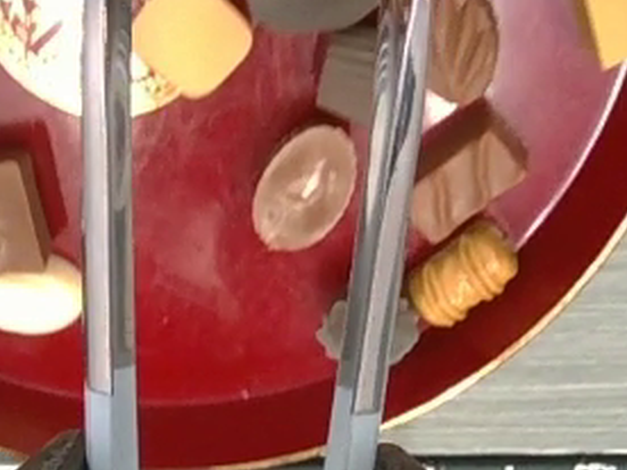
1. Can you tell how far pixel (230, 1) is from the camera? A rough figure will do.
Approximately 0.26 m
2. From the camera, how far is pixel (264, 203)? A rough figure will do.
Approximately 0.27 m
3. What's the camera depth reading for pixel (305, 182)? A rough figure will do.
Approximately 0.27 m
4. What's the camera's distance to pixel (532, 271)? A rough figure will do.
Approximately 0.29 m
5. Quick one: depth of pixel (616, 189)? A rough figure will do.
Approximately 0.27 m
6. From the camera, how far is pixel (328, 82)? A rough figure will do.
Approximately 0.26 m
